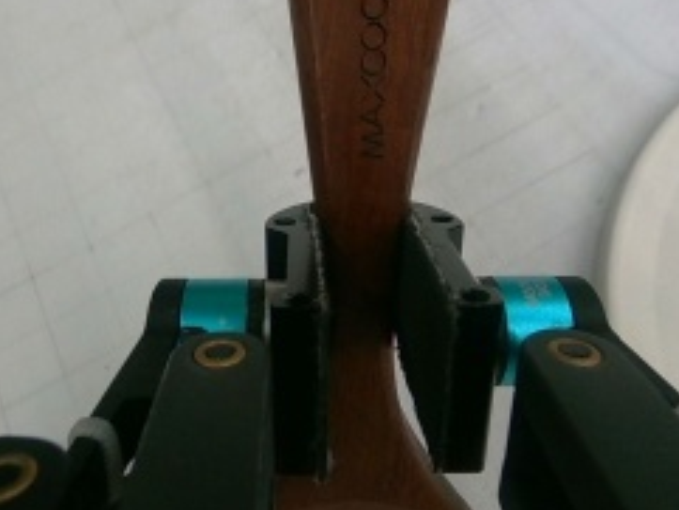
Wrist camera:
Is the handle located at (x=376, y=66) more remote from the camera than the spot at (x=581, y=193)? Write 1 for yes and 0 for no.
0
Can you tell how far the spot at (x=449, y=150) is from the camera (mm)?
208 mm
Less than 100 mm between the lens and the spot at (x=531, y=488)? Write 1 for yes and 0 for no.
1
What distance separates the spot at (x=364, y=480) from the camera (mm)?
99 mm
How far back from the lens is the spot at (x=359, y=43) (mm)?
76 mm
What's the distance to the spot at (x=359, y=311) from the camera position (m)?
0.096 m
